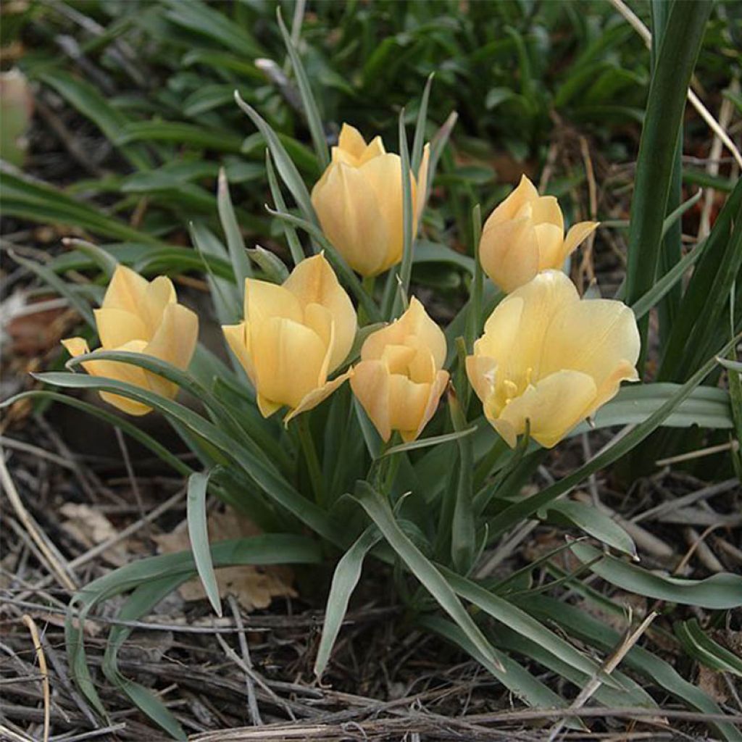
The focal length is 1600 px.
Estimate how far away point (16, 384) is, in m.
0.763
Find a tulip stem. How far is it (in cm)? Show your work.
Location: (311, 458)
Opposite edges: (301, 414), (321, 503)
Apparent size = √((321 − 301)² + (503 − 414)²) = 91 px
True size ≈ 3.2 cm
Depth = focal length × true size ÷ apparent size = 1600 × 3.2 ÷ 91 = 56.3 cm
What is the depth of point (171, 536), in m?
0.658
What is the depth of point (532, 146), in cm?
77.9
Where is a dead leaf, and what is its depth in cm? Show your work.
Location: (232, 577)
Opposite edges: (172, 531), (294, 596)
Apparent size = √((294 − 172)² + (596 − 531)²) = 138 px
True size ≈ 5.4 cm
Depth = focal length × true size ÷ apparent size = 1600 × 5.4 ÷ 138 = 62.6 cm
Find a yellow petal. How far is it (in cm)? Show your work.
Location: (328, 297)
Opposite edges: (306, 259), (348, 351)
Apparent size = √((348 − 306)² + (351 − 259)²) = 101 px
True size ≈ 3.2 cm
Depth = focal length × true size ÷ apparent size = 1600 × 3.2 ÷ 101 = 50.7 cm
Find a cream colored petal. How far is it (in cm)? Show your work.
Location: (388, 200)
Opposite edges: (383, 154), (395, 264)
Apparent size = √((395 − 383)² + (264 − 154)²) = 111 px
True size ≈ 3.8 cm
Depth = focal length × true size ÷ apparent size = 1600 × 3.8 ÷ 111 = 54.8 cm
